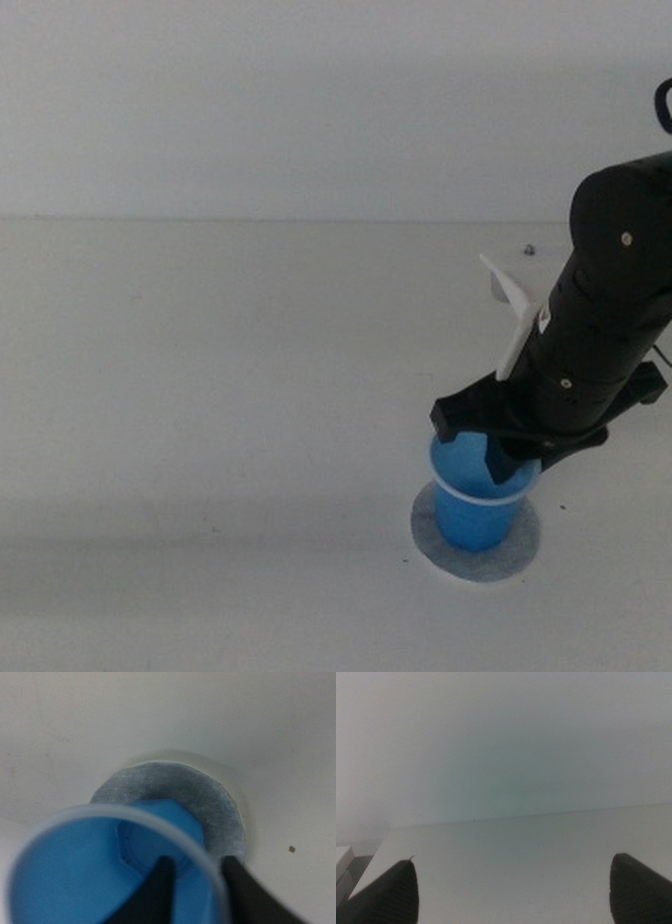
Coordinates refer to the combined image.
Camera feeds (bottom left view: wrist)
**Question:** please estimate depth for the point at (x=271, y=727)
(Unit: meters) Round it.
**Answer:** 0.15m

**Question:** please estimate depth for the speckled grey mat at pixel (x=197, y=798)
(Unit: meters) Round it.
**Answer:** 0.16m

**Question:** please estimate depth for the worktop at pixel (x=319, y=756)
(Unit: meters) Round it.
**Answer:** 0.15m

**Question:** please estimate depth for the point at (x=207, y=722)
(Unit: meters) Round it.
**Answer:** 0.16m

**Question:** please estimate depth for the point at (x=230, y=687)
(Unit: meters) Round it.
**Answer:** 0.15m

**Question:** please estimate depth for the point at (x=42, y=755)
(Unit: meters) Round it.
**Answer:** 0.17m

